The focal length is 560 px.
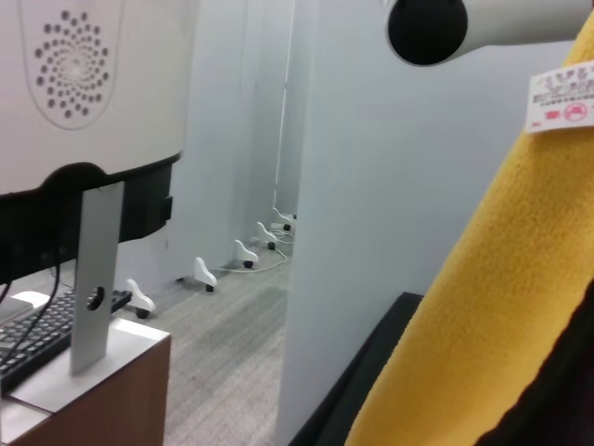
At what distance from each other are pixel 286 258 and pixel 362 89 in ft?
7.029

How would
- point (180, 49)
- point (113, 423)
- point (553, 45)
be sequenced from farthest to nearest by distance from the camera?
point (113, 423) > point (553, 45) > point (180, 49)

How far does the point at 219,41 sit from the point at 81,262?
1669 mm

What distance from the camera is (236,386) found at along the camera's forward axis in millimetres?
1764

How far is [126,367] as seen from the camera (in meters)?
0.883

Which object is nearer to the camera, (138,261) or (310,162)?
(310,162)

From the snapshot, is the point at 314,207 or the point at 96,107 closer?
the point at 96,107

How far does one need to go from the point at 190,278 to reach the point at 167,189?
149.0cm

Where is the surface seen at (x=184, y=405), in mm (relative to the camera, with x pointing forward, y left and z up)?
(1661, 348, -528)

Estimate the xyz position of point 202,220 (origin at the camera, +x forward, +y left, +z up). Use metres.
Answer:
(2.393, 0.426, 0.021)

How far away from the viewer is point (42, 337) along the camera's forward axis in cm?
85.9

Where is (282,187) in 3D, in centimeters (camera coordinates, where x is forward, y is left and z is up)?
(329.7, 11.9, 22.5)

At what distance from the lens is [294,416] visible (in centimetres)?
87.7

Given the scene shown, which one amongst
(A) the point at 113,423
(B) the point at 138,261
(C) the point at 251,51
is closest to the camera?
(A) the point at 113,423

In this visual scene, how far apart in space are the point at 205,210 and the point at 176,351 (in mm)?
689

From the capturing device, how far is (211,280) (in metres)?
2.355

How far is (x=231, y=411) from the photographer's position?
1652mm

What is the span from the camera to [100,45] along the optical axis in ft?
0.800

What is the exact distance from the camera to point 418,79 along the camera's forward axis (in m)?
0.698

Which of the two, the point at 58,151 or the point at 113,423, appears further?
the point at 113,423

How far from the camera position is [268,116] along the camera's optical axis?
2839 mm

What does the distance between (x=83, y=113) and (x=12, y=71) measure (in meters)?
0.039

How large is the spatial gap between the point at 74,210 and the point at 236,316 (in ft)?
4.812
